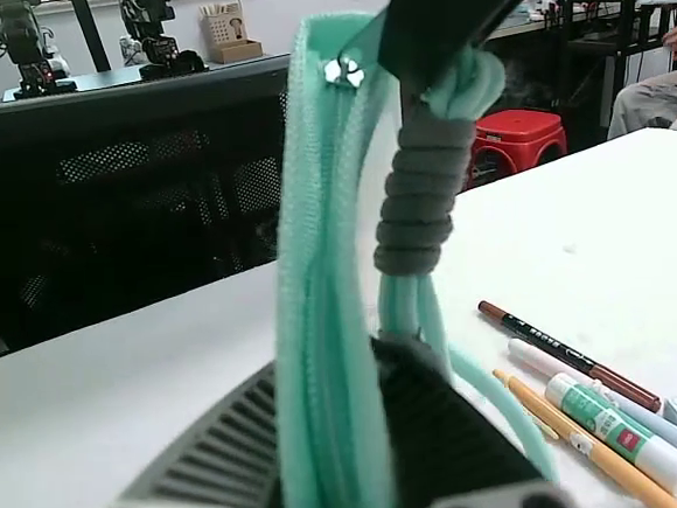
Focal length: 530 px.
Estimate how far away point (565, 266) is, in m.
0.47
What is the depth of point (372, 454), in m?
0.10
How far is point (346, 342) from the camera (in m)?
0.10
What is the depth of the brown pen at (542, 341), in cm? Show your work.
Real size ≈ 14.7 cm
Endpoints: (478, 306), (660, 407)
Size in the image = √((660 - 478)² + (407 - 306)²) = 208 px
Distance from the camera = focal length × real size / size in the image = 530 × 14.7 / 208 = 37.5 cm
